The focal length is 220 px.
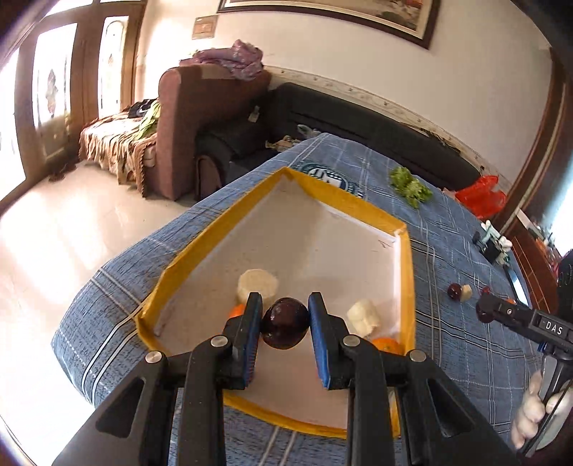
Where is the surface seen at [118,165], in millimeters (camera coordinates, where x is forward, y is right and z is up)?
(1279, -1309, 590)

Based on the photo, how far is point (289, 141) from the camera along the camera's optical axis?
141.0cm

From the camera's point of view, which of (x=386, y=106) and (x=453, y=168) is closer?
(x=453, y=168)

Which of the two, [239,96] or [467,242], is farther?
[239,96]

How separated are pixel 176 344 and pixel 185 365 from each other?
11.2 cm

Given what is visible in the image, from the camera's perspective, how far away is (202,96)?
1.017 m

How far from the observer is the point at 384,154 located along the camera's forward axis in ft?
4.424

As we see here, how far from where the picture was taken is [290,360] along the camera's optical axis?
0.174 m

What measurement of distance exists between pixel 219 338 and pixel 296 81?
6.439ft

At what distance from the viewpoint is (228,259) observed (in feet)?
0.779

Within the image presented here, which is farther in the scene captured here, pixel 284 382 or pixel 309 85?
pixel 309 85

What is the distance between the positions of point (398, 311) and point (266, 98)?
1.745 meters

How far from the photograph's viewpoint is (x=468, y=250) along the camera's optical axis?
40.4cm

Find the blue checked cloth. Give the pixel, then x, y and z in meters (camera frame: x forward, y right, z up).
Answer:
(447, 251), at (0.374, 0.343, -0.021)

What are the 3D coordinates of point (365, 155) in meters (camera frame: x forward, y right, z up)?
(0.634, 0.257, 0.275)

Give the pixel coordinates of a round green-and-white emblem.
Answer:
[331, 179]

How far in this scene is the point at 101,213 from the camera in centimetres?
118.0

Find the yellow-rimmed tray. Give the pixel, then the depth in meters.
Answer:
[404, 258], 0.279 meters

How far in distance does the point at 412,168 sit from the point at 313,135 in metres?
0.736

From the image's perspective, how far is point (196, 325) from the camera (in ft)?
0.573
